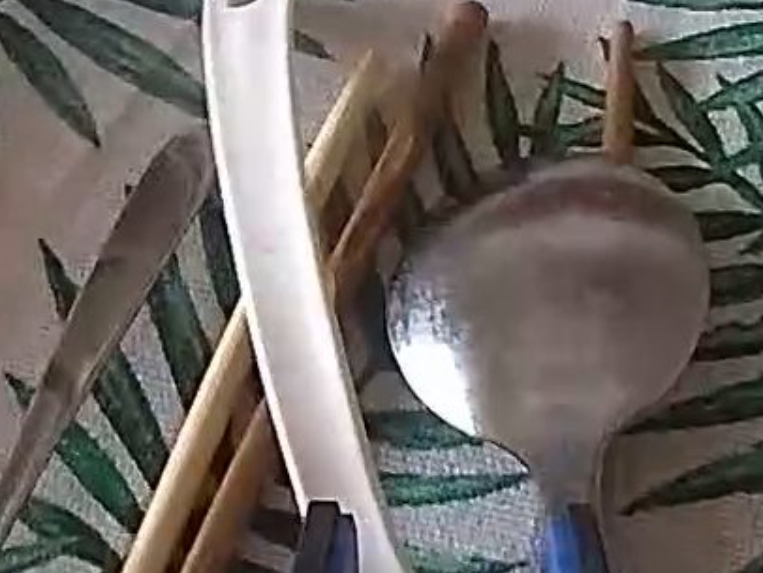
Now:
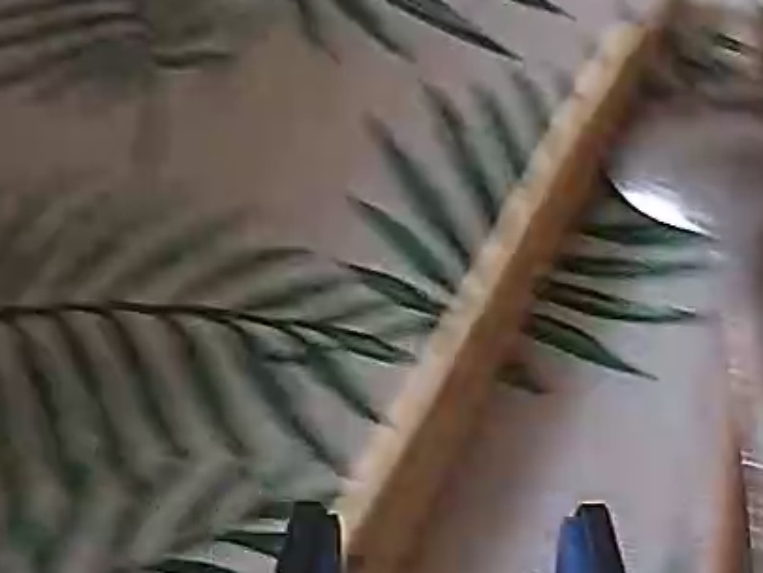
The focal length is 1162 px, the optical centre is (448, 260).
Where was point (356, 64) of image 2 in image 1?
[27, 154]
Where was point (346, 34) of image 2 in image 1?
[22, 107]
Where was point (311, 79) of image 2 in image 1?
out of view
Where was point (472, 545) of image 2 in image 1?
out of view
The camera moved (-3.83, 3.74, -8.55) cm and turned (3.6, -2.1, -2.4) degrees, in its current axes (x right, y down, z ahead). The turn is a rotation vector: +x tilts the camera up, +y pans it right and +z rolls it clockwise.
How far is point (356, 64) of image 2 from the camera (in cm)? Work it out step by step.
In image 1: (27, 154)
Lens distortion: too large to triangulate
Depth ≈ 26.6 cm
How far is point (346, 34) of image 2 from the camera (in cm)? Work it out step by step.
In image 1: (22, 107)
Lens distortion: too large to triangulate
Depth ≈ 27.1 cm
